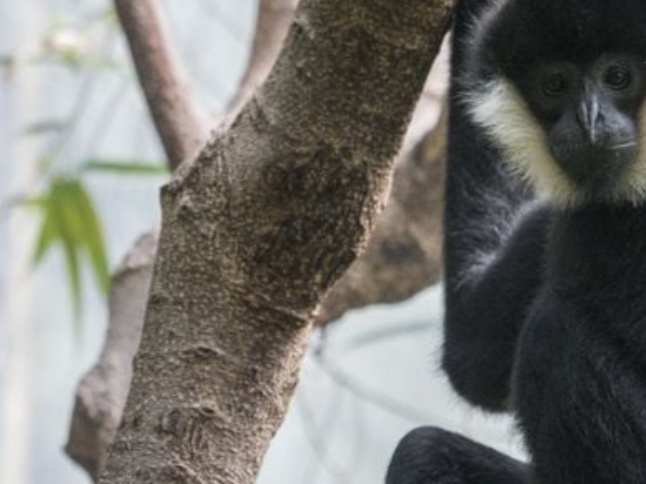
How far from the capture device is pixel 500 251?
775cm

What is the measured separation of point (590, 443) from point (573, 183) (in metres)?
0.78

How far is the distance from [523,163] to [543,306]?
57cm

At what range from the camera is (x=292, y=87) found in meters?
5.56

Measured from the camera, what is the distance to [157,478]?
5.64 metres

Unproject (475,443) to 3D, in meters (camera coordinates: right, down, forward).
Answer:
(0.39, 0.51, 7.02)

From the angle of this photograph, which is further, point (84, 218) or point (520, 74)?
point (84, 218)

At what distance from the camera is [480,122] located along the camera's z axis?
7095 millimetres

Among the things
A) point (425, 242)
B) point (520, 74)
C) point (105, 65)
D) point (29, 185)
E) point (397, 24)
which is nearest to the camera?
point (397, 24)

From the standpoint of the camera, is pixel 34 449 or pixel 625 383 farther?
pixel 34 449

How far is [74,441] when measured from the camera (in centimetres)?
824

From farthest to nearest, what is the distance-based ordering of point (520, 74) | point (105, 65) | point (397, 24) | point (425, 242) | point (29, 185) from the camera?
point (29, 185), point (105, 65), point (425, 242), point (520, 74), point (397, 24)

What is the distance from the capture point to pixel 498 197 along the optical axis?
794 centimetres

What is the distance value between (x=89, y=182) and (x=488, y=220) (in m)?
16.3

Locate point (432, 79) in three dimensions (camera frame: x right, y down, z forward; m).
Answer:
(0.40, -0.60, 10.09)

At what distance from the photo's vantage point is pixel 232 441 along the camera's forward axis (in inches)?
227

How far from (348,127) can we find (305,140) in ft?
0.30

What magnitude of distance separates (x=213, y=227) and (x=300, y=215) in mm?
190

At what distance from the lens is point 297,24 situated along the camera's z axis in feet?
18.0

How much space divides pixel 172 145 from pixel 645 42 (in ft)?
8.40

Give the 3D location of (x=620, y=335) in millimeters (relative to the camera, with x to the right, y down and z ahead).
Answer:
(689, 216, 6406)

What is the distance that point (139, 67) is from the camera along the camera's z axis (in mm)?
8565

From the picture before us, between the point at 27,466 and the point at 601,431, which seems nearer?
the point at 601,431
